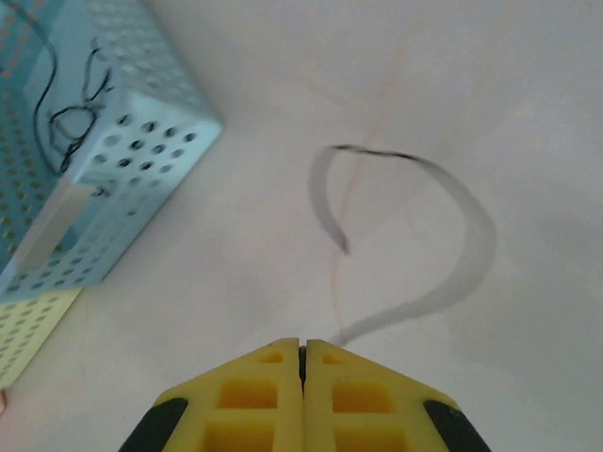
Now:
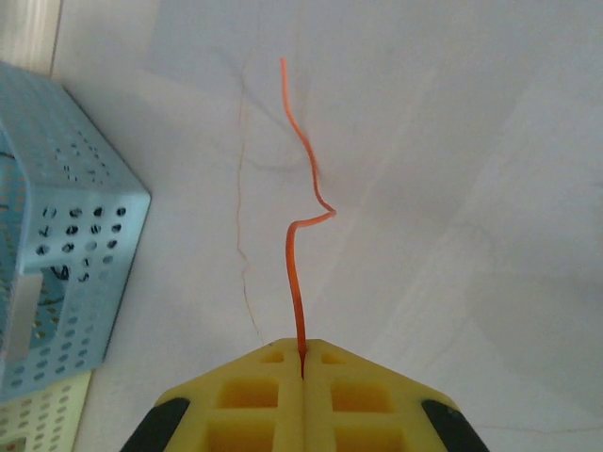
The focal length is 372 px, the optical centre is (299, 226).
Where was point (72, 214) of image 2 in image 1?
[144, 127]
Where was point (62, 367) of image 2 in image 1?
[62, 281]
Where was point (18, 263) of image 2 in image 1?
[73, 169]
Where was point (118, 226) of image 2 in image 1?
[179, 151]
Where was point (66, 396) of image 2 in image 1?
[50, 307]
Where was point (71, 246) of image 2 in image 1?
[128, 161]
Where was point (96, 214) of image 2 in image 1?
[167, 133]
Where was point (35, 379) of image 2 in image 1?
[32, 287]
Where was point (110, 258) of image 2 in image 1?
[157, 183]
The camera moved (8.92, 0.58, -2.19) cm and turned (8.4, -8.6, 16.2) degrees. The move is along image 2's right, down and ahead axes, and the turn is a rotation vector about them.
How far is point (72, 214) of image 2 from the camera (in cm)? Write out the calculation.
In image 1: (144, 127)
Lens distortion: small
With the camera's turn undone = (144, 127) rotated by (-8.4, 8.6, -16.2) degrees = (196, 222)
Shift in x = 196 - 72 = 124 px
Pixels from centre = 196 - 299 = -103 px
Depth = (focal length * move right - pixels from centre * move ahead) / shift = (372 * 8.92 - (-103) * (-2.19)) / 124 = (3318.24 - 225.57) / 124 = 3092.67 / 124 = 24.9 cm
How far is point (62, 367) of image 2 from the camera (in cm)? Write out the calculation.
In image 1: (62, 281)
Lens distortion: small
With the camera's turn undone = (62, 281) rotated by (-8.4, 8.6, -16.2) degrees = (156, 387)
Shift in x = 156 - 62 = 94 px
Pixels from centre = 156 - 299 = -143 px
Depth = (focal length * move right - pixels from centre * move ahead) / shift = (372 * 8.92 - (-143) * (-2.19)) / 94 = (3318.24 - 313.17) / 94 = 3005.07 / 94 = 32.0 cm
